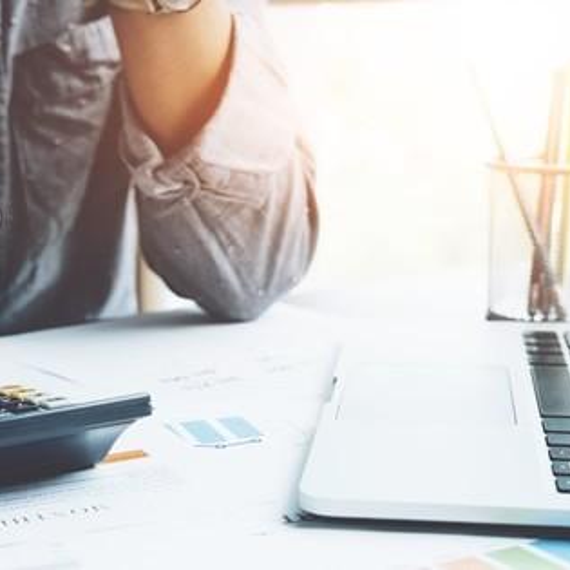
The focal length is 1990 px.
<question>What is the direct line distance between the rolled up sleeve at <230, 190> and the spot at pixel <75, 449> in meters?</question>
<answer>0.37 metres</answer>
<question>What's the distance from my viewpoint to the shirt pocket in meters?</question>
<answer>1.35 metres</answer>
<question>How far does the spot at pixel <538, 232> lie from the point of view of this shot in meters?</question>
<answer>1.23 metres</answer>
<question>Estimate how far the shirt pocket at <62, 120> lies from the laptop trackpad at <427, 395> in the physical scene. Use meters.</question>
<answer>0.42 metres</answer>
